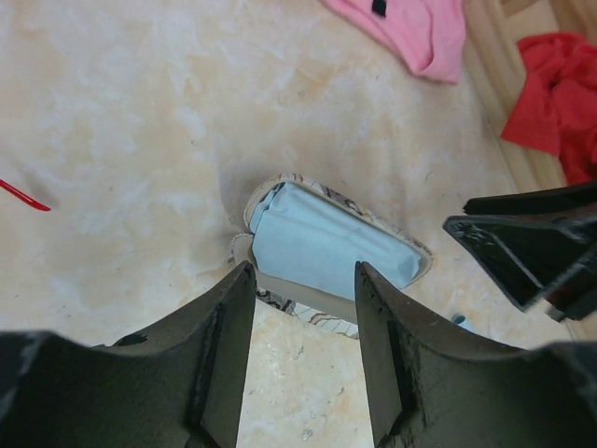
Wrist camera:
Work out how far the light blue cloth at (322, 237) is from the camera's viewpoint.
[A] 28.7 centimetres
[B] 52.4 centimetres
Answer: A
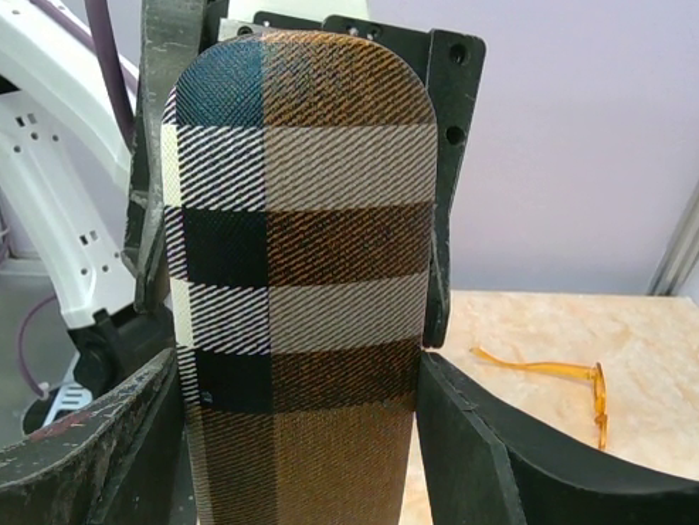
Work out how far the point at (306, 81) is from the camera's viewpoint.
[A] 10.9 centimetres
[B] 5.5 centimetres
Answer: A
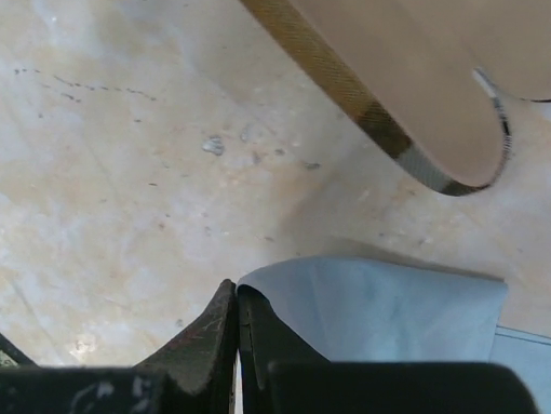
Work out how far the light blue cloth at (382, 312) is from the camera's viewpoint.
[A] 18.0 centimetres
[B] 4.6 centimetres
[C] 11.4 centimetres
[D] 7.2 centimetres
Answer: A
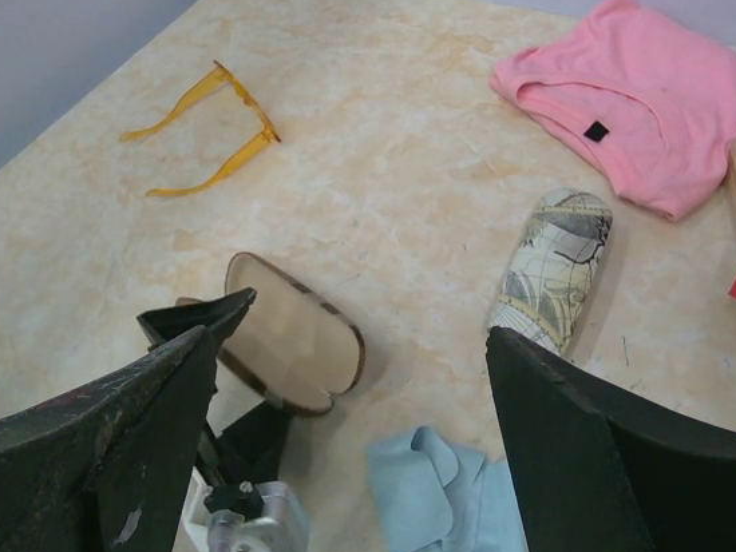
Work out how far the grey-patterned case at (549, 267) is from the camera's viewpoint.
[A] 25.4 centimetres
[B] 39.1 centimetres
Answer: B
